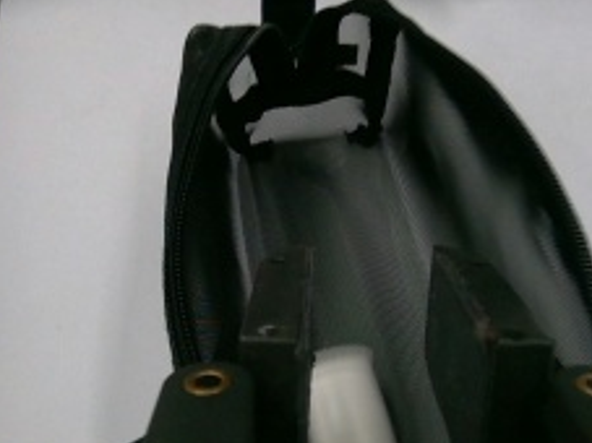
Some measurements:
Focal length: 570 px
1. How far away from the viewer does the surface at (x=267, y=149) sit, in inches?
8.6 inches
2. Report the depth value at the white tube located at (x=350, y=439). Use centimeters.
14.3 centimeters
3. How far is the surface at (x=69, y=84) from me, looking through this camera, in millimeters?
254 millimeters
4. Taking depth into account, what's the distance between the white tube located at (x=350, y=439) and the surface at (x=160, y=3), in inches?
9.0 inches
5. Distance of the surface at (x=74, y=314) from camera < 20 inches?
Yep
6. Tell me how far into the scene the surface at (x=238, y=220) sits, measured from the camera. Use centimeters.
20.1 centimeters
